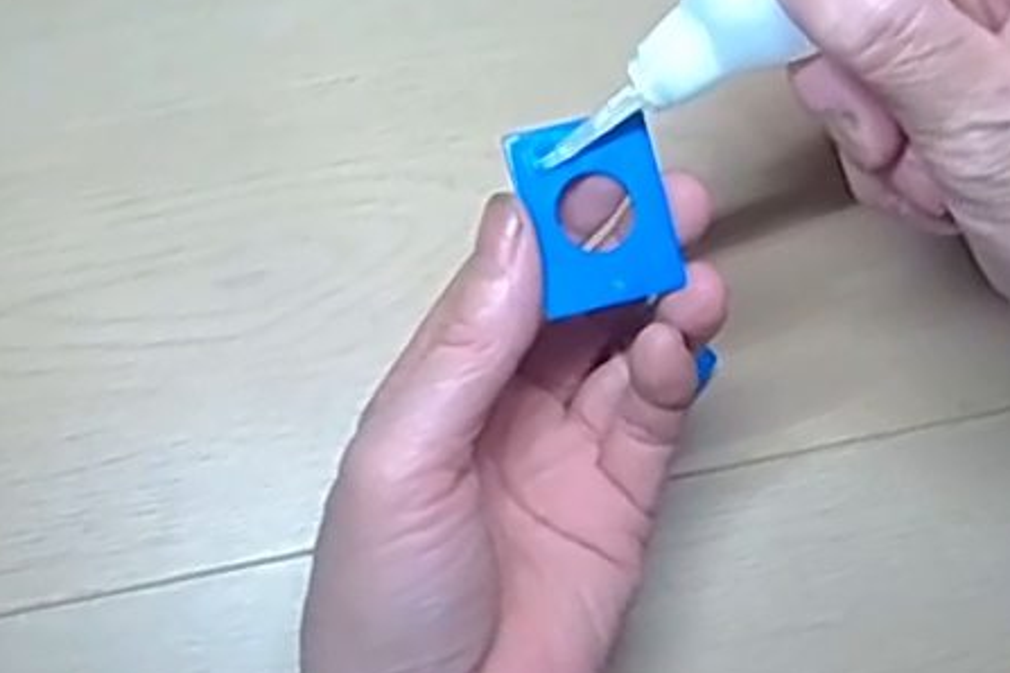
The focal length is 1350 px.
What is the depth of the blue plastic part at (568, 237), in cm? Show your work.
Opposite edges: (569, 121), (618, 310)
Real size ≈ 4.3 cm
Size in pixels = √((618 − 569)² + (310 − 121)²) = 195 px
Depth = focal length × real size ÷ size in pixels = 1350 × 4.3 ÷ 195 = 29.8 cm
